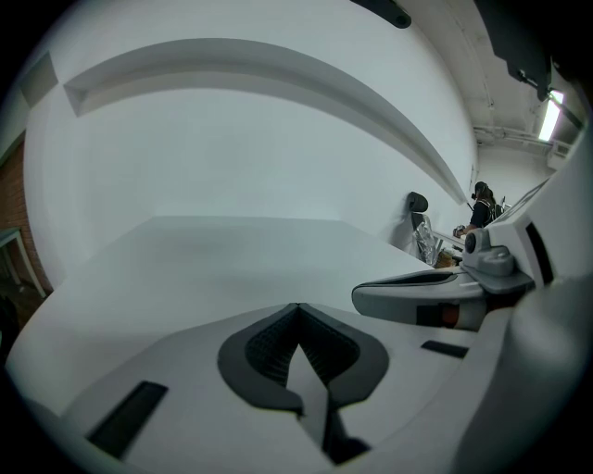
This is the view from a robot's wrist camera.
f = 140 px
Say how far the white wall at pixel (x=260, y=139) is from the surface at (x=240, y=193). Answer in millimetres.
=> 248 millimetres
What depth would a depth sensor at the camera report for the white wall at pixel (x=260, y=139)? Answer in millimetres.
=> 514 millimetres
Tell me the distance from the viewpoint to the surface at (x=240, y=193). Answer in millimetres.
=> 570 millimetres
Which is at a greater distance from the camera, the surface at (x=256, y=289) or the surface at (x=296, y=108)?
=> the surface at (x=296, y=108)
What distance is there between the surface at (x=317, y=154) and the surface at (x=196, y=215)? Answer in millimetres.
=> 626 millimetres
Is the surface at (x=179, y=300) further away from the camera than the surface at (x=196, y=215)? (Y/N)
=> N
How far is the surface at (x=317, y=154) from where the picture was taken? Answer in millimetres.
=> 622 millimetres
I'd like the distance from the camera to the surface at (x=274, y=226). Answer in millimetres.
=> 550 millimetres
